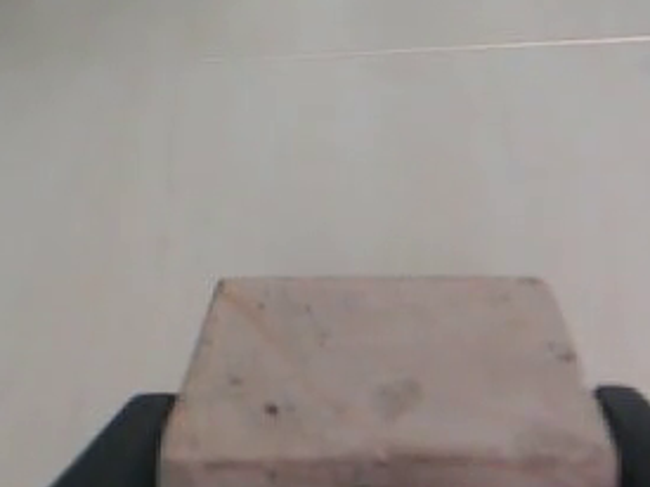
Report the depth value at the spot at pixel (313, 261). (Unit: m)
0.555 m
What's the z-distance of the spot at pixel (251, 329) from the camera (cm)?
11.9 cm
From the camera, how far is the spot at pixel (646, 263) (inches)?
20.9 in
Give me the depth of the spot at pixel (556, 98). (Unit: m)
0.675 m
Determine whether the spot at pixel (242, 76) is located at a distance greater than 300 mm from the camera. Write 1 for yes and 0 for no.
1
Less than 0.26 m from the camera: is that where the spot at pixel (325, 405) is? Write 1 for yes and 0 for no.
1
